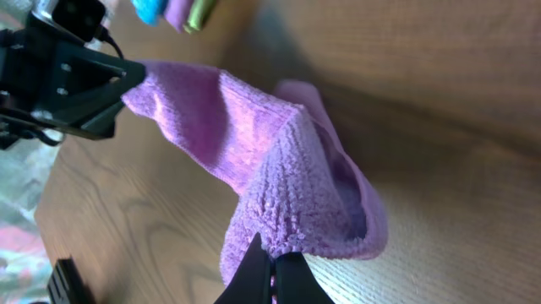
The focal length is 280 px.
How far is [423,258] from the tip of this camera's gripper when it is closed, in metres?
0.14

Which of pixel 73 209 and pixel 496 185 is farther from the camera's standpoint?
pixel 73 209

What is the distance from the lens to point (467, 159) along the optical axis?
18.3cm

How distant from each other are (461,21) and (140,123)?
47.9 cm

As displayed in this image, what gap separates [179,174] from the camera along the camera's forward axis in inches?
15.11

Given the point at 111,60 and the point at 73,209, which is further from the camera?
the point at 73,209

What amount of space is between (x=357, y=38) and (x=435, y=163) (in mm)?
137

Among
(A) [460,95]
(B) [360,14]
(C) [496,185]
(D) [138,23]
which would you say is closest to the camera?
(C) [496,185]

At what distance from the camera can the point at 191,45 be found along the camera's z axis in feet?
1.49

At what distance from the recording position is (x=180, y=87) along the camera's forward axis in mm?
227

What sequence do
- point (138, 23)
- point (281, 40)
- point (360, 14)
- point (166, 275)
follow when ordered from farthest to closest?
point (138, 23), point (166, 275), point (281, 40), point (360, 14)

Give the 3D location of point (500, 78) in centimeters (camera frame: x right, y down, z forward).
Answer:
(15.7, -4.9, 18.3)

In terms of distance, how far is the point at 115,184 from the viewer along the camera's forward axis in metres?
0.50

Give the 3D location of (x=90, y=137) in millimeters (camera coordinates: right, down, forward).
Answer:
(-165, -13, 253)

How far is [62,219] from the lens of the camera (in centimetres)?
62.8

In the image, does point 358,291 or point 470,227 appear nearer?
point 470,227

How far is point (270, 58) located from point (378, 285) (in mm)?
257

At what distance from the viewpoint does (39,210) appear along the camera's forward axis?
2.478 ft

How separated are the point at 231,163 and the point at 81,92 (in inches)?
5.39

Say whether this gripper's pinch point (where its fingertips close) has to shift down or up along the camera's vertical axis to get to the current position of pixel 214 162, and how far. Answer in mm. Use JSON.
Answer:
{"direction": "up", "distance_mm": 24}

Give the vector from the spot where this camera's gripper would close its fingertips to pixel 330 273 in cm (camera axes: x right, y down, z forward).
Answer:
(5.1, 6.4, 12.6)

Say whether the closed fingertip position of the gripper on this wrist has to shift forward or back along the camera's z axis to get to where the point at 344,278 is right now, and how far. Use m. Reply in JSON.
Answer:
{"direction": "forward", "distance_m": 0.118}

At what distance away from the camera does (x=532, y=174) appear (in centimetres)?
16.2

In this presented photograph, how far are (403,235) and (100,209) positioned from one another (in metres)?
0.53

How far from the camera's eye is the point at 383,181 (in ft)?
0.70

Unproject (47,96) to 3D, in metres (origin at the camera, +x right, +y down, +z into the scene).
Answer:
(-0.170, -0.042, 0.209)

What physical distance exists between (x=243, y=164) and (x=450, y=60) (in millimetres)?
181
